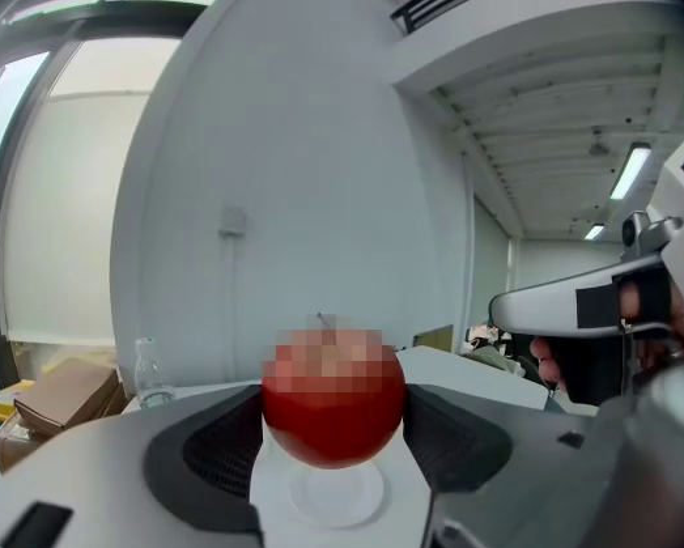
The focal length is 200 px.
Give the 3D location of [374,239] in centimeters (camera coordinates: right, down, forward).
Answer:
(15.8, -16.6, 95.0)

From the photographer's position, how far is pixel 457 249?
5.156ft

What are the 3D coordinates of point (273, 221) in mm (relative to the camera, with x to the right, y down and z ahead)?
(-234, -185, 657)

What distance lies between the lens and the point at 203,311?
0.527 metres

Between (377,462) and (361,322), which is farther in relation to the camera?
(361,322)

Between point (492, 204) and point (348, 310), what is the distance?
3209mm

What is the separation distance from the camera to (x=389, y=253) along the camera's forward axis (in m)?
1.018

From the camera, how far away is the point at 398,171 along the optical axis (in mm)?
1052

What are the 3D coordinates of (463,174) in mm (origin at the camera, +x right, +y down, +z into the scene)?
(1191, -990, 1695)

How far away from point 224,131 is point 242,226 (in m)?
0.342

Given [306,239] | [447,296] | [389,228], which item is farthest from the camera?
[447,296]

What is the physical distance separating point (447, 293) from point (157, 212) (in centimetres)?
176.4

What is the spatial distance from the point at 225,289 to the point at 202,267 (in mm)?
101

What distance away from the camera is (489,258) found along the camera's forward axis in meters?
2.834

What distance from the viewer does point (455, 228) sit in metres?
1.541

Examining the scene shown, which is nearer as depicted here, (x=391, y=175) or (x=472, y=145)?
(x=391, y=175)

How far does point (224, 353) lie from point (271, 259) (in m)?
0.362

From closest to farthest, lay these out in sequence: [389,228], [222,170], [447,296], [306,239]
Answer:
1. [222,170]
2. [306,239]
3. [389,228]
4. [447,296]

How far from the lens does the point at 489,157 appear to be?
195.0 cm

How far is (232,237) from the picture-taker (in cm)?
57.6

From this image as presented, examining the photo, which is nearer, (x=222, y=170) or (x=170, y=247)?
(x=170, y=247)

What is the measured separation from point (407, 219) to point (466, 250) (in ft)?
3.295

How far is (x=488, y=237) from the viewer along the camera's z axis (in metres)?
2.776
